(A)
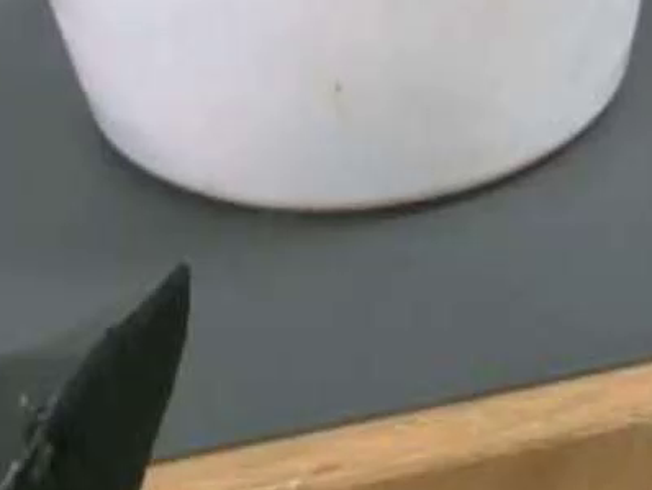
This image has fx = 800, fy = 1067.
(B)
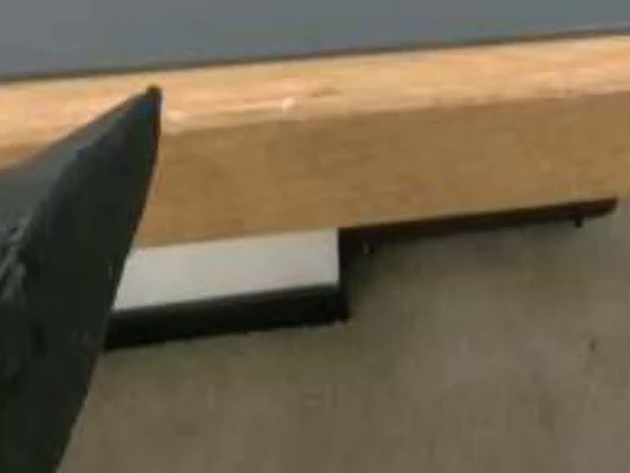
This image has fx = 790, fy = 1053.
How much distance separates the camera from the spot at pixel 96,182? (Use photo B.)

10.9 cm.

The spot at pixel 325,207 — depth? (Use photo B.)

15.6 cm.

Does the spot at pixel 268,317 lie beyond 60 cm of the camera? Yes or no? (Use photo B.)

Yes.

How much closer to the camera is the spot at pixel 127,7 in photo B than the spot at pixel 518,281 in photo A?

3.1 cm.

